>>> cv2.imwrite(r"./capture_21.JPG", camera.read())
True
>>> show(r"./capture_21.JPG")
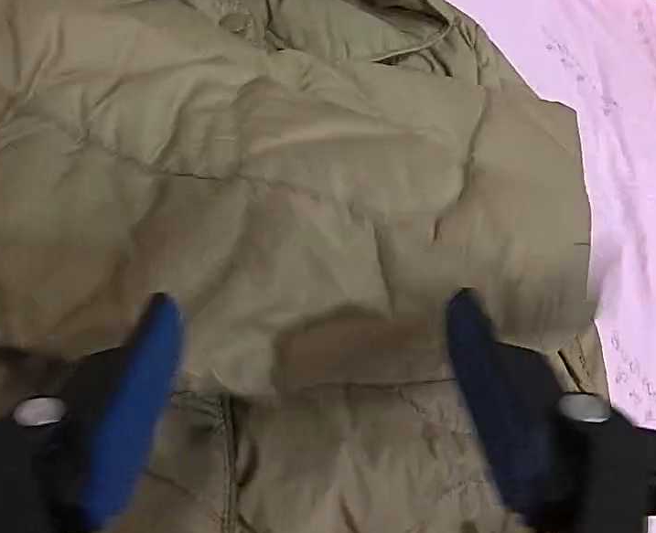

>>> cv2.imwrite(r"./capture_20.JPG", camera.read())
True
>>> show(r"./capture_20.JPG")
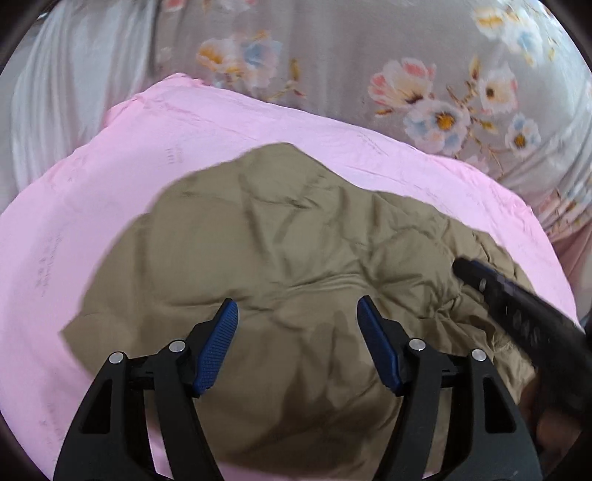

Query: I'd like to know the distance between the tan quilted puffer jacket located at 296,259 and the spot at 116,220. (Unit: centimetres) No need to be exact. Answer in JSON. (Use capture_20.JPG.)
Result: {"estimate_cm": 23}
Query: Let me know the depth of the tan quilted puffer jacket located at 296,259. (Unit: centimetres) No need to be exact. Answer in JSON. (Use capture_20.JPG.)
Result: {"estimate_cm": 17}
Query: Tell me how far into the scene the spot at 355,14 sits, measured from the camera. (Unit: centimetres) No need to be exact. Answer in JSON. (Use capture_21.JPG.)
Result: {"estimate_cm": 28}
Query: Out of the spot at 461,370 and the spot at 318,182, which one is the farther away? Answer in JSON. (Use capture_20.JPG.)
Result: {"estimate": "spot at 318,182"}
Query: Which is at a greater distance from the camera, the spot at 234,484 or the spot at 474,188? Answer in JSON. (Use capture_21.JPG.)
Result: {"estimate": "spot at 474,188"}
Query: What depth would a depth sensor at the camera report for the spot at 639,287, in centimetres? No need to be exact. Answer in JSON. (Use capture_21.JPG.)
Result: {"estimate_cm": 35}
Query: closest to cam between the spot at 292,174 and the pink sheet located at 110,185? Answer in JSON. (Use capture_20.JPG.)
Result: {"estimate": "spot at 292,174"}
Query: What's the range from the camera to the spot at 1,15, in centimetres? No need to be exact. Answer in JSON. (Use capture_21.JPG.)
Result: {"estimate_cm": 19}
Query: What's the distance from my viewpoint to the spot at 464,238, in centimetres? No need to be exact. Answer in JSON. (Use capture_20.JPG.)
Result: {"estimate_cm": 22}
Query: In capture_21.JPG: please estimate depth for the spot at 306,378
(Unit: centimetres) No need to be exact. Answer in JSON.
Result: {"estimate_cm": 18}
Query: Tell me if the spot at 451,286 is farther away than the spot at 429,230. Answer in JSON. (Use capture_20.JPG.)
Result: {"estimate": false}
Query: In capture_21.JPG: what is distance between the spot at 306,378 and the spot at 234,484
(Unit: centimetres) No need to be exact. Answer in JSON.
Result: {"estimate_cm": 4}
